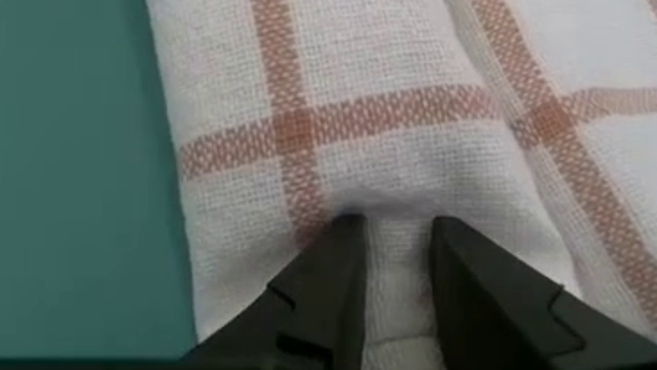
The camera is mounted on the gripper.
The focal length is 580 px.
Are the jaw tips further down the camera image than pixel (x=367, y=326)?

no

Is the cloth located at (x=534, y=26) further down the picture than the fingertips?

no

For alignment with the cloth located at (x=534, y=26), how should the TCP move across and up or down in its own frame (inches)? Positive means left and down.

[-1.4, -1.3]

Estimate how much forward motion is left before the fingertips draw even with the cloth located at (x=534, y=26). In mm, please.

40

